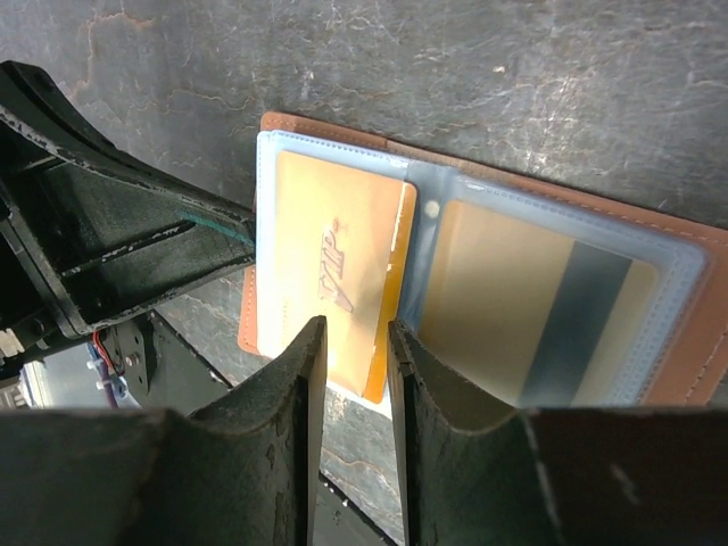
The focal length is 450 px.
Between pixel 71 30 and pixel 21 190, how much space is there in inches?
7.36

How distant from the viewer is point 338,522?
230mm

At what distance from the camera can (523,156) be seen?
11.7 cm

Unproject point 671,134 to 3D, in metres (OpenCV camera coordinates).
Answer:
(0.067, -0.030, 0.095)

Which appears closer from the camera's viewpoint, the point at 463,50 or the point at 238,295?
the point at 463,50

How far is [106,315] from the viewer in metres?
0.169

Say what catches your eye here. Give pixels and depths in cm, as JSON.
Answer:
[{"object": "yellowish card", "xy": [330, 263], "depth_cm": 15.7}]

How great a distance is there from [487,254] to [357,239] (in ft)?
0.145

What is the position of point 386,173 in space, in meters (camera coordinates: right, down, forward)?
(0.007, -0.031, 0.136)

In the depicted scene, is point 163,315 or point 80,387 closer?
point 163,315

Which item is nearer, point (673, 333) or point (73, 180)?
point (673, 333)

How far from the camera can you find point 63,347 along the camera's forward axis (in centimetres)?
17.2

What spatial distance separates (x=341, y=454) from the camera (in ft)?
0.693

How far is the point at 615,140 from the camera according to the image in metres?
0.102

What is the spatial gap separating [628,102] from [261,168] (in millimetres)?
116

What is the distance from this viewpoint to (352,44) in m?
0.142

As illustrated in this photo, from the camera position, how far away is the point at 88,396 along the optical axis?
491 millimetres

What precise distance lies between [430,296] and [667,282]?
62 millimetres
